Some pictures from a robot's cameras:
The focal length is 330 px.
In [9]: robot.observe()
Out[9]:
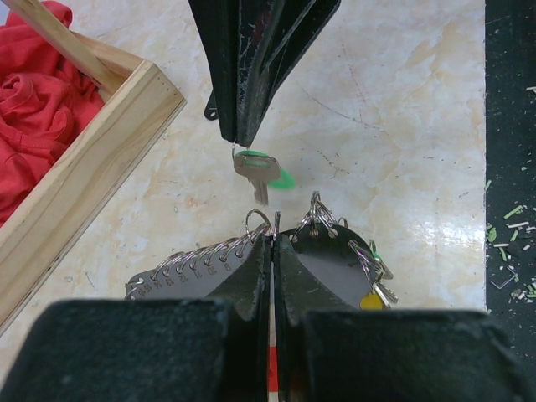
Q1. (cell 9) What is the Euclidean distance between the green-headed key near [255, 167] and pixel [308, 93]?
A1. 0.133 meters

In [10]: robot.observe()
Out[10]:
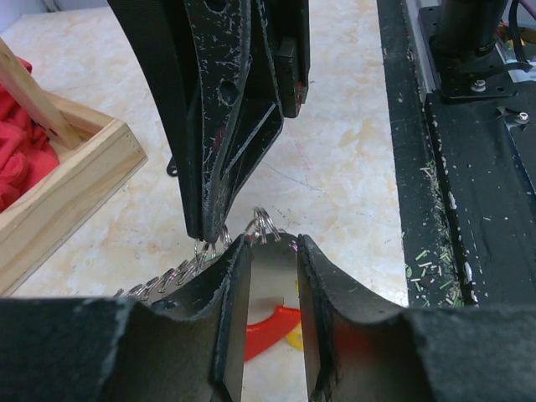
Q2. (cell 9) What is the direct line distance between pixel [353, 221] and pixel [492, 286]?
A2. 0.086 meters

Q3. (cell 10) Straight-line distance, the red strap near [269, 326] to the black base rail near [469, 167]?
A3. 0.219 meters

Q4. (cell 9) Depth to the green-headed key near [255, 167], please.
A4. 0.168 meters

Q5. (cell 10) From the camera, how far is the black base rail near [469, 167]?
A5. 0.285 meters

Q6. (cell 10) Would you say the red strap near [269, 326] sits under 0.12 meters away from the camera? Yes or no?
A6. No

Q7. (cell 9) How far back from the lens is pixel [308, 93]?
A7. 0.272 meters

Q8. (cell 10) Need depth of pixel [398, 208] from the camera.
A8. 0.274 meters

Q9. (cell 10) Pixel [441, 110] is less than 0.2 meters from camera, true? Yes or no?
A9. No

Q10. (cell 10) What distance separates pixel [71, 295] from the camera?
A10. 0.268 meters

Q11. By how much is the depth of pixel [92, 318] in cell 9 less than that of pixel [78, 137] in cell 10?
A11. 0.339 meters

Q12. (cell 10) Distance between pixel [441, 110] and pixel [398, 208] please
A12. 0.132 meters

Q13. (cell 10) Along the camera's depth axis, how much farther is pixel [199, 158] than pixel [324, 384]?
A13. 0.070 meters

